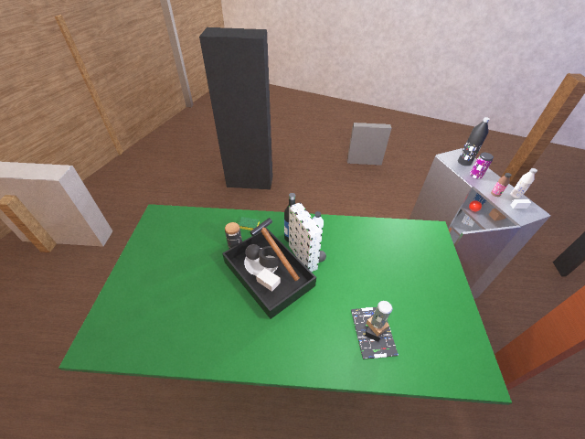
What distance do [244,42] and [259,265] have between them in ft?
5.332

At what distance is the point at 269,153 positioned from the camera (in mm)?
2883

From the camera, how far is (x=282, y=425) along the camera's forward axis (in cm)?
179.1

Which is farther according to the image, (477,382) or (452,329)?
(452,329)

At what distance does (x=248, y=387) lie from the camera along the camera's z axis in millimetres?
1925

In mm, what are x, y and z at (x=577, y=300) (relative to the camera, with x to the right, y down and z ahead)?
(1289, 366, 1413)

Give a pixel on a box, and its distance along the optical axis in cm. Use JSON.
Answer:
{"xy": [268, 279], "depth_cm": 136.5}

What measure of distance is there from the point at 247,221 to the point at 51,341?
1.645 meters

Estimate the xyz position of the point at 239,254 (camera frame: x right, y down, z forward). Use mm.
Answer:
(-268, 176, 1564)

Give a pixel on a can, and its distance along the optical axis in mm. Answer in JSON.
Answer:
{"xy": [381, 314], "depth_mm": 1147}

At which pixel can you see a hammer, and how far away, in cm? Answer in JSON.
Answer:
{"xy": [274, 246], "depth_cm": 139.3}

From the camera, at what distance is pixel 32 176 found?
2146 mm

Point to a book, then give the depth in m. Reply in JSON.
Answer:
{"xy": [369, 344], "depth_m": 1.262}

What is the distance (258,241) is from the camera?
1.608 metres

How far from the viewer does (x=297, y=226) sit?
4.592 ft

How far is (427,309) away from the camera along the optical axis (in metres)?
1.380

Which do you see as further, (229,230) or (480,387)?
(229,230)

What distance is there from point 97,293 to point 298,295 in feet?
5.885

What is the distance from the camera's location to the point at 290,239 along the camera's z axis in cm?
155.8

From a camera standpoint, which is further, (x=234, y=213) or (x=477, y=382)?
(x=234, y=213)

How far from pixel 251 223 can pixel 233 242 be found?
0.188 meters
